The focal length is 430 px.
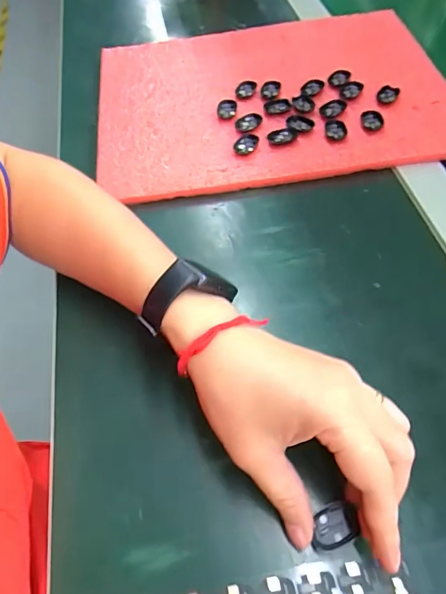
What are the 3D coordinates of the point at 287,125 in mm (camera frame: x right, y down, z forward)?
(61, -162, 407)

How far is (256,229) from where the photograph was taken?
355 millimetres

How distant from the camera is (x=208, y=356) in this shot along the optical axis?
0.220 metres

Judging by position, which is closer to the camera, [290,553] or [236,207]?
[290,553]

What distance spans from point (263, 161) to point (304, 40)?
6.55 inches

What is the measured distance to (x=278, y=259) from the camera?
33.5cm

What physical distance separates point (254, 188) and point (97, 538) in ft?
0.931

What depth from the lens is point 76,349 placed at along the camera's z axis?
300mm

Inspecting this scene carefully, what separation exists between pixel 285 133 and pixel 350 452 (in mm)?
302

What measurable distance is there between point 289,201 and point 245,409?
212 millimetres

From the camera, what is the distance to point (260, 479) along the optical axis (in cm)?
21.4

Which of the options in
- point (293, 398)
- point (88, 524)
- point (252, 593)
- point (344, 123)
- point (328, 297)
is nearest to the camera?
point (293, 398)

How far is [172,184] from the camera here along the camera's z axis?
0.380m

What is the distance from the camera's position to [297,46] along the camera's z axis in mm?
444

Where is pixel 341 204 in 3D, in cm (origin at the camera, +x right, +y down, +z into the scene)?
(9.9, -7.7, 35.9)

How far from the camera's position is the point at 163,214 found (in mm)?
372

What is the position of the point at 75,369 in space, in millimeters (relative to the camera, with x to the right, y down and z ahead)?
(-100, 49, 294)

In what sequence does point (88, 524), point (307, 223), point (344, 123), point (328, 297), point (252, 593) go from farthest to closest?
point (344, 123) → point (307, 223) → point (328, 297) → point (88, 524) → point (252, 593)

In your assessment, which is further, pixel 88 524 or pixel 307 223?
pixel 307 223

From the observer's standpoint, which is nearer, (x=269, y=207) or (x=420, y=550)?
(x=420, y=550)

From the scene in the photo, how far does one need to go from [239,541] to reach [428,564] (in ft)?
0.323

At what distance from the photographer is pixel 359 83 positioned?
43.1 cm

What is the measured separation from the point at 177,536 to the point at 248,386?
0.100 m
